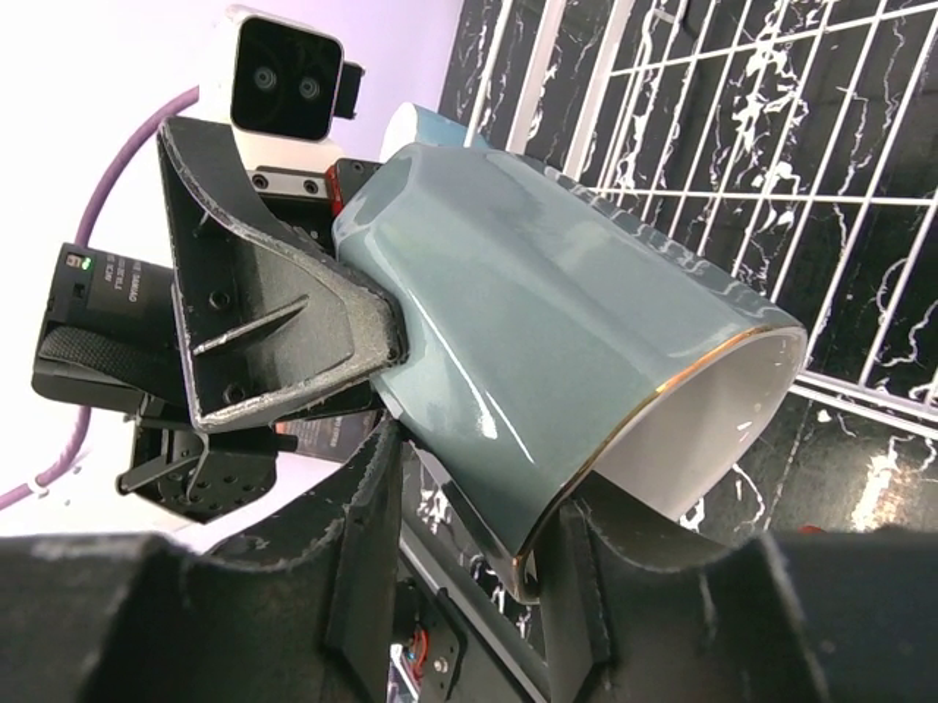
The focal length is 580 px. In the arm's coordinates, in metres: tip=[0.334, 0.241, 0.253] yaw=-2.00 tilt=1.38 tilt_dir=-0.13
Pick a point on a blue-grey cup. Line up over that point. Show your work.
Blue-grey cup: at (581, 347)
Where the gripper would land: (889, 489)
Gap right in the picture ≈ 0.050 m (as if seen from straight overhead; perspective puts the point's pixel left of the landing spot)
Gap up in the picture ≈ 0.005 m
Picture right, in the arm's axes = (cos(yaw), sin(yaw)) = (cos(-2.00), sin(-2.00)) = (-0.416, -0.909)
Picture up, in the arm's axes = (-sin(yaw), cos(yaw)) = (0.909, -0.416)
Move = gap right × picture right + gap up × picture up = 0.050 × (-0.416, -0.909) + 0.005 × (0.909, -0.416) = (-0.016, -0.048) m
New position = tip + move = (0.334, 0.241) + (-0.016, -0.048) = (0.318, 0.193) m
Distance to move = √((-0.016)² + (-0.048)²) = 0.051 m
Lined up already (within 0.02 m)? 0.051 ≥ 0.02, so no
